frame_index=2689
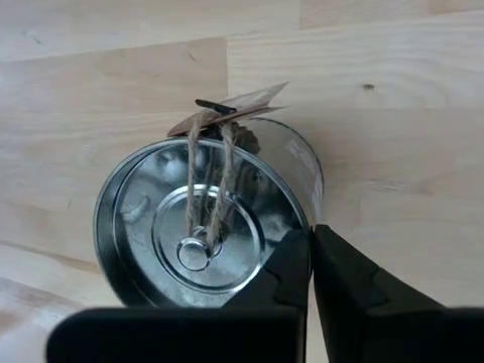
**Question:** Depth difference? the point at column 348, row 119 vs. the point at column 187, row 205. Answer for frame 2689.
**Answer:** ~2.8 in

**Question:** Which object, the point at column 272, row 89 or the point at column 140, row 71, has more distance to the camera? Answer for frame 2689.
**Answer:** the point at column 140, row 71

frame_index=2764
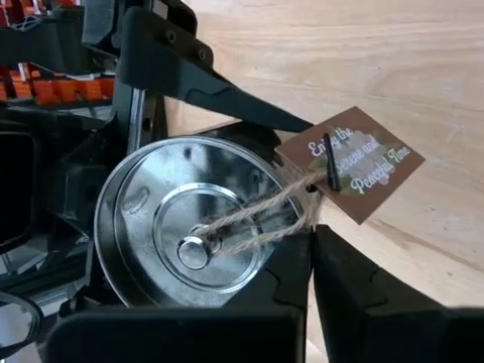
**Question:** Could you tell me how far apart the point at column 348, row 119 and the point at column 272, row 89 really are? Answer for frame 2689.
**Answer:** ~2.0 in

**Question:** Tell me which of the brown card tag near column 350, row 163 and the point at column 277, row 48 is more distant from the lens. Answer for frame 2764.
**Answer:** the point at column 277, row 48

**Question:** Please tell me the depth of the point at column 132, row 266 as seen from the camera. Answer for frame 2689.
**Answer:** ~4.9 in

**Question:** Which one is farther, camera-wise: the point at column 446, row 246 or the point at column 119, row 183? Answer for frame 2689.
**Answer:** the point at column 446, row 246

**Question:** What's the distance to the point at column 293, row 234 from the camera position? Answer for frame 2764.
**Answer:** ~3.8 in

